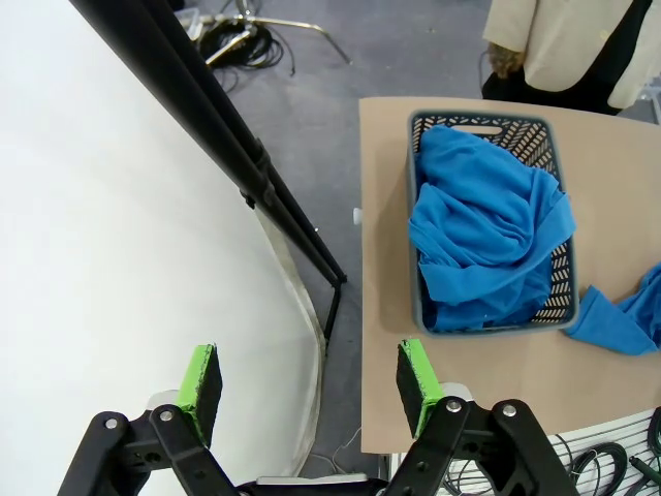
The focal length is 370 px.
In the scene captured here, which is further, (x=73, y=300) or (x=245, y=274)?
(x=245, y=274)

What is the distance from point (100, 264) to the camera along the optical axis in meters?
0.41

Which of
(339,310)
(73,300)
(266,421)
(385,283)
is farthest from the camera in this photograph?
(339,310)

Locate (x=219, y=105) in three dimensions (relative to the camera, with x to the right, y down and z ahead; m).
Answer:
(-0.083, -0.108, 0.259)

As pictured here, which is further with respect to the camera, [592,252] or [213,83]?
[592,252]

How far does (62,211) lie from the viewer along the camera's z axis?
36.0 centimetres

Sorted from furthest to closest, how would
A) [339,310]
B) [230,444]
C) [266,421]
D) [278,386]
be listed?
[339,310] → [278,386] → [266,421] → [230,444]

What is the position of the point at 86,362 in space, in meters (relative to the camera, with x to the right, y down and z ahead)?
(-0.265, 0.121, 0.335)

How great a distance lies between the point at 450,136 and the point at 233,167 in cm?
27.3

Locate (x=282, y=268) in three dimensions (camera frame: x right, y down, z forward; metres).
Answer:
(-0.184, 0.068, 1.439)

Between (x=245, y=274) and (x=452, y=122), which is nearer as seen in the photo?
(x=452, y=122)

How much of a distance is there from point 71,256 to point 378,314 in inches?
16.85

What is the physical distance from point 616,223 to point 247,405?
81.4 cm

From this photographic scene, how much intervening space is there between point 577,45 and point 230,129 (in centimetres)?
74.2

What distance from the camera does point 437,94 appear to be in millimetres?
1552

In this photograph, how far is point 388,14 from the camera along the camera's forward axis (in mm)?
1655

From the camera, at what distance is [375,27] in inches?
64.78

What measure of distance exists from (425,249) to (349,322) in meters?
1.05

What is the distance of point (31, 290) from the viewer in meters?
0.28

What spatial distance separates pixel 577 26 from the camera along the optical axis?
53.2cm

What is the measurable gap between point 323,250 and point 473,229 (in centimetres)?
42.8

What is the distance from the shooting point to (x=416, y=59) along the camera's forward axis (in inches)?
62.72

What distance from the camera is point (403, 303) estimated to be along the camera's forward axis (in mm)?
558
